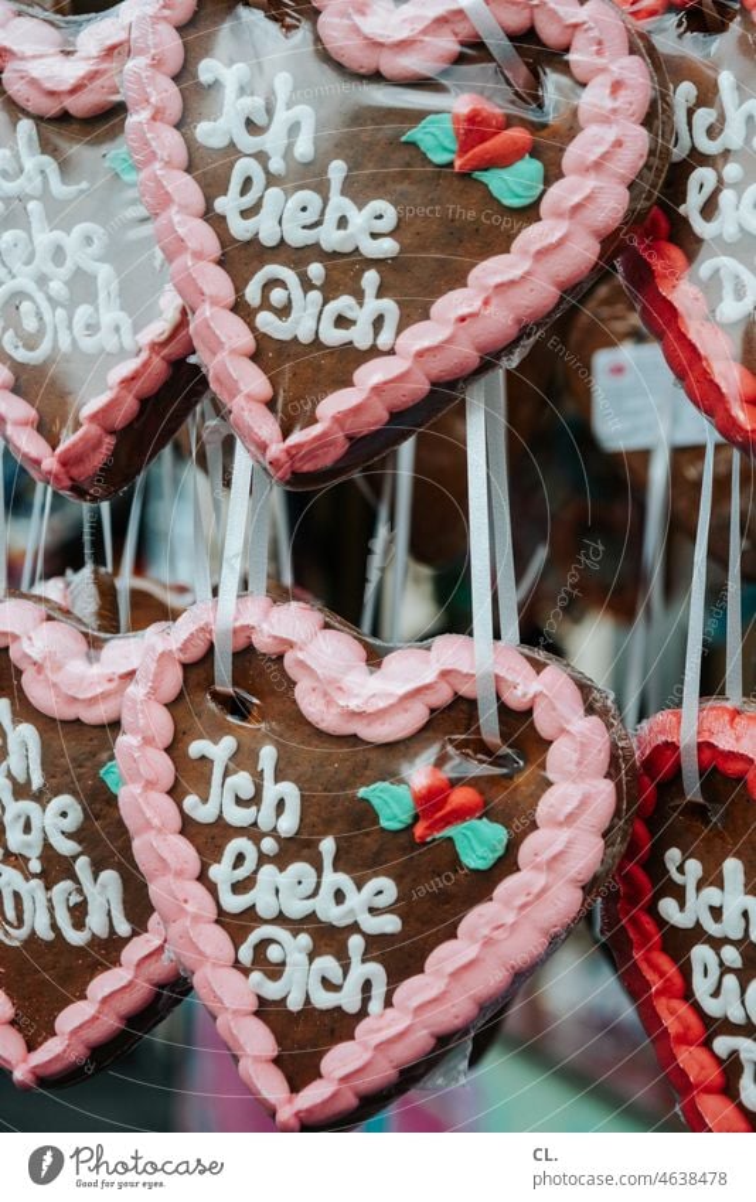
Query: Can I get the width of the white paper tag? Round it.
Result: Roughly 0.05 metres.
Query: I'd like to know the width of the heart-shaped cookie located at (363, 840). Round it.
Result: Roughly 0.16 metres.
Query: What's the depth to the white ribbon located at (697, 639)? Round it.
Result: Roughly 0.69 metres.
